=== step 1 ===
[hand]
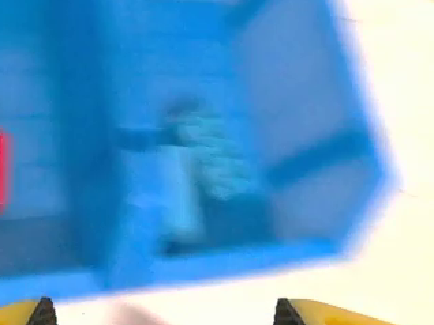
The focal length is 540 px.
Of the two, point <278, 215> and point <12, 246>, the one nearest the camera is point <12, 246>.
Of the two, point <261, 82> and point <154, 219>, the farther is point <261, 82>.
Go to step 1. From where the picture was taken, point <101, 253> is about 279 millimeters away.
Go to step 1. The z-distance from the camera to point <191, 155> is 369 millimeters.
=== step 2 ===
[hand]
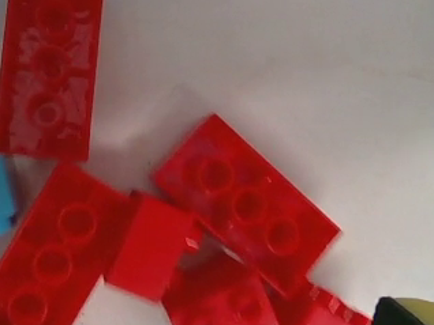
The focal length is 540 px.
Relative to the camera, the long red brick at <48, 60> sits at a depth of 174 millimeters.
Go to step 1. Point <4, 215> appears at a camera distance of 319 millimeters.
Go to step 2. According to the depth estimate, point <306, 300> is 193 millimeters from the camera.
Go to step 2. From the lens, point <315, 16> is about 223 millimeters away.
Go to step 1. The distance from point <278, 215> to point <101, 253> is 159 millimeters.
